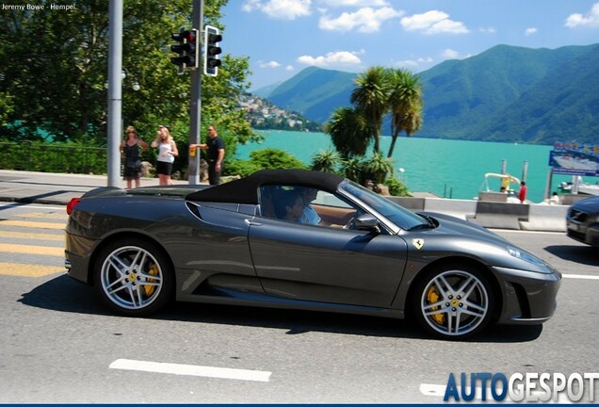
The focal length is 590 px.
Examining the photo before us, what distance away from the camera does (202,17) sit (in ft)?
46.2

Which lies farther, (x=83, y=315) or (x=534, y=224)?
(x=534, y=224)

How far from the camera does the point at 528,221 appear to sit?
12672 mm

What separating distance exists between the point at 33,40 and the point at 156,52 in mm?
5722

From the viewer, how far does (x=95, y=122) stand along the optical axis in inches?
1060

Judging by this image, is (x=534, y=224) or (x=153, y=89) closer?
(x=534, y=224)

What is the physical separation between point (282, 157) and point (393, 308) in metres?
15.7

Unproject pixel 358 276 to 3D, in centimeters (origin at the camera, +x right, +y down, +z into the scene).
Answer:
(49, 60, 486)

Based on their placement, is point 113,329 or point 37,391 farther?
point 113,329

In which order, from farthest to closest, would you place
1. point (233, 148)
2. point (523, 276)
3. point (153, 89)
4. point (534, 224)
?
point (153, 89) → point (233, 148) → point (534, 224) → point (523, 276)

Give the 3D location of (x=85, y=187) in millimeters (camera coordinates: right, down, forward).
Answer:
(-5788, -445, 15859)

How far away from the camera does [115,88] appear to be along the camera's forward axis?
13.4 metres

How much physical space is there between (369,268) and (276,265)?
78 centimetres

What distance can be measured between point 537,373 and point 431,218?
200 cm

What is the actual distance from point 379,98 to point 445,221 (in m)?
16.5

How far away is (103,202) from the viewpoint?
5402mm

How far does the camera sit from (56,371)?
156 inches

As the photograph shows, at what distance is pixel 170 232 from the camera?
5.09 metres

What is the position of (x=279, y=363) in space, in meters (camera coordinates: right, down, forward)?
(-0.15, 1.16, 4.27)

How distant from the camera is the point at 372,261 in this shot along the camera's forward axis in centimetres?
484

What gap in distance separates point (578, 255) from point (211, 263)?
22.3 ft

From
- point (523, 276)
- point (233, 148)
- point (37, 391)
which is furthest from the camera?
point (233, 148)

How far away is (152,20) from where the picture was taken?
84.8 ft
